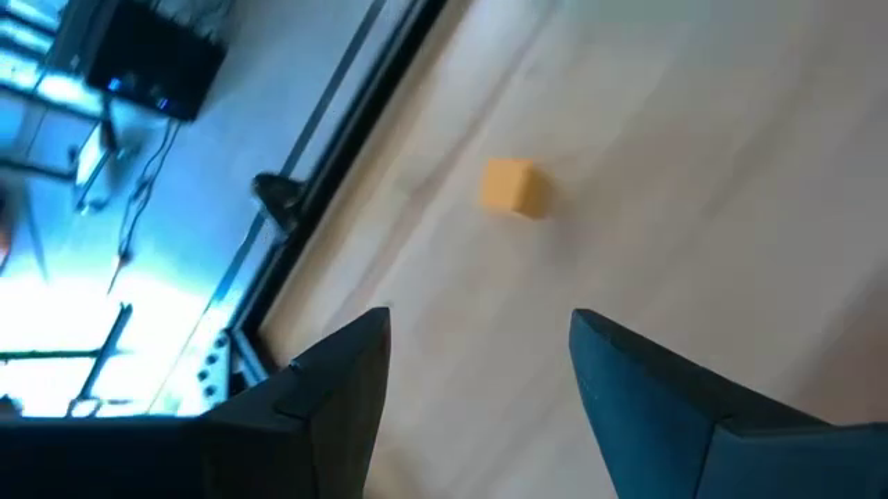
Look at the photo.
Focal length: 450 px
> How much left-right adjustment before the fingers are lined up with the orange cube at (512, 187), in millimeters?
27 mm right.
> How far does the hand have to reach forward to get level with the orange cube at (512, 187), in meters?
0.161 m.
